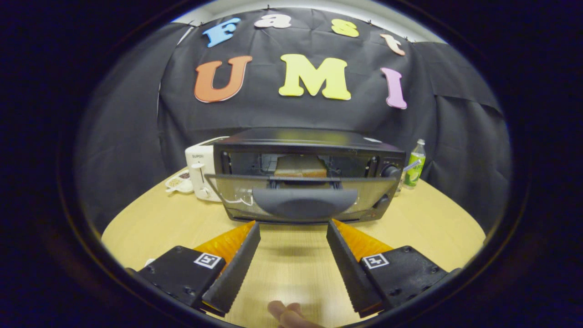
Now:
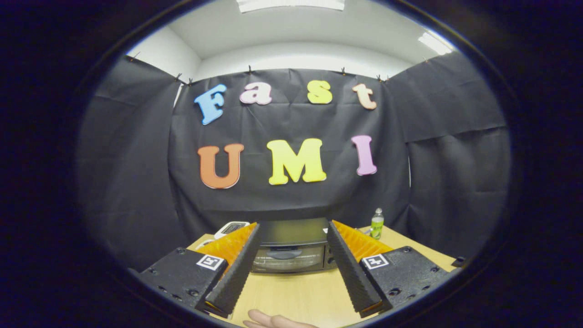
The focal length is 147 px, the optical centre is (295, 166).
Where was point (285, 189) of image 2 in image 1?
[299, 103]
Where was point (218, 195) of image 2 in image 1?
[212, 110]
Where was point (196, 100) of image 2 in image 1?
[205, 32]
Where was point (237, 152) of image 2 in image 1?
[244, 63]
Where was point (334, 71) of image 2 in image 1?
[360, 20]
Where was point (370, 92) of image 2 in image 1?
[398, 43]
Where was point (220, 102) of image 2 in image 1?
[231, 29]
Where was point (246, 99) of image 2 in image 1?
[262, 24]
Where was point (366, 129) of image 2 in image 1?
[396, 67]
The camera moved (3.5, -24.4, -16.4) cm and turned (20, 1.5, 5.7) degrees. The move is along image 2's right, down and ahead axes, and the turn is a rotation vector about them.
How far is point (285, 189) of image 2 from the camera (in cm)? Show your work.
Match in image 1: (299, 103)
Lens distortion: too large to triangulate
Depth ≈ 82.2 cm
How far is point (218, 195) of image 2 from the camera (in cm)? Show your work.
Match in image 1: (212, 110)
Lens distortion: too large to triangulate
Depth ≈ 75.2 cm
